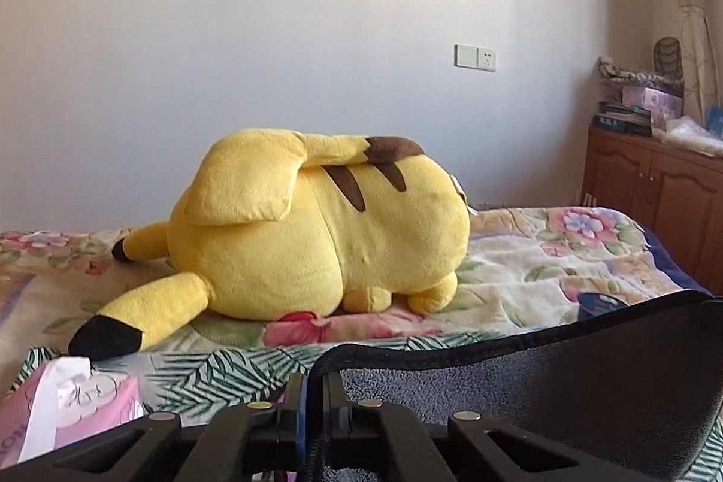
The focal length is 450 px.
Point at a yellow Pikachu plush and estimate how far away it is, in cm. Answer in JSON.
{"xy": [326, 237], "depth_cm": 50.3}
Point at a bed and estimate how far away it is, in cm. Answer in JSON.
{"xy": [583, 278], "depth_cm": 63.7}
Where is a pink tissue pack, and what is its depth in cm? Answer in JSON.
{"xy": [69, 411], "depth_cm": 23.3}
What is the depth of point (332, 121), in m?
1.410
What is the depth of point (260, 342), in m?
0.467
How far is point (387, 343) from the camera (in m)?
0.430
